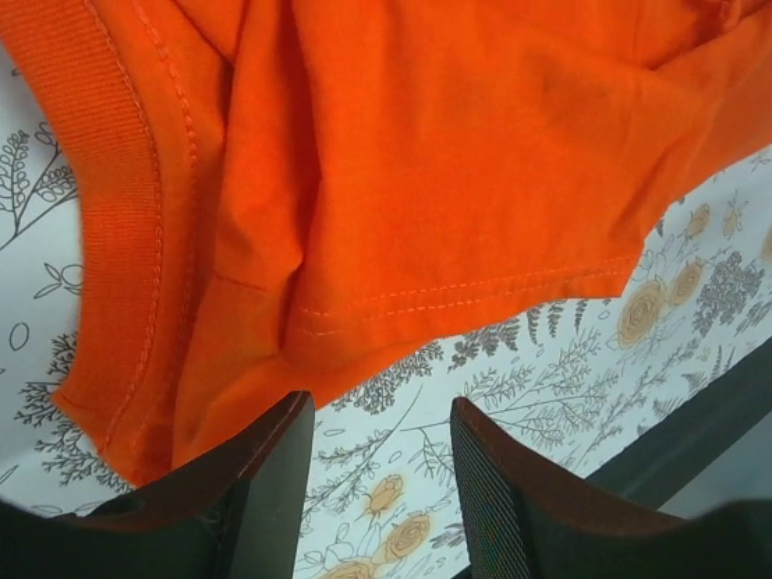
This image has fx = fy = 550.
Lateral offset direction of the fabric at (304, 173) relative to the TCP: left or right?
Left
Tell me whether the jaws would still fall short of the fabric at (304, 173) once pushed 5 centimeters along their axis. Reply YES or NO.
NO
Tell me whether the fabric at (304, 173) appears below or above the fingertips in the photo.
Above
